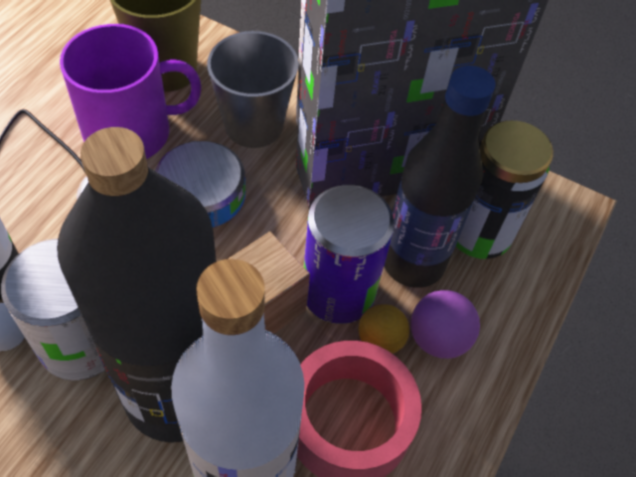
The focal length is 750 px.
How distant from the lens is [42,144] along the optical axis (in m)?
0.745

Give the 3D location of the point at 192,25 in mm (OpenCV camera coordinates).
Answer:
(-123, -209, 729)

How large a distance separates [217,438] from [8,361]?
30.0 cm

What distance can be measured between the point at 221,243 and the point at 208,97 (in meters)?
0.185

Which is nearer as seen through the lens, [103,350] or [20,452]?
[103,350]

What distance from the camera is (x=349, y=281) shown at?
0.590 meters

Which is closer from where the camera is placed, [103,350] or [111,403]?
[103,350]

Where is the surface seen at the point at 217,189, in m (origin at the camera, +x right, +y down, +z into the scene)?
(-0.093, -0.045, 0.685)

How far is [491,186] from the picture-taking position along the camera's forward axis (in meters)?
0.613

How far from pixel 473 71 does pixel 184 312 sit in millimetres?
254

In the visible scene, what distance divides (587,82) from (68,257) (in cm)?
153.4

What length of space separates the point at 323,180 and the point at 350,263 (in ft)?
0.465

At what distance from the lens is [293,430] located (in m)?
0.433

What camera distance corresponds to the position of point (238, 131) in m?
0.736

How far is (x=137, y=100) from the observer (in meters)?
0.674

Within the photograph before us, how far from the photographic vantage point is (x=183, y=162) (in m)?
0.699

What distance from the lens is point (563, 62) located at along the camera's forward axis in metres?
1.727

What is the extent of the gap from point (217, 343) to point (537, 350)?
39.2cm

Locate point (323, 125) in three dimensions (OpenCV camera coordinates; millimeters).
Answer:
(4, -94, 621)

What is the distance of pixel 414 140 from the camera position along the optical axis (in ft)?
2.201
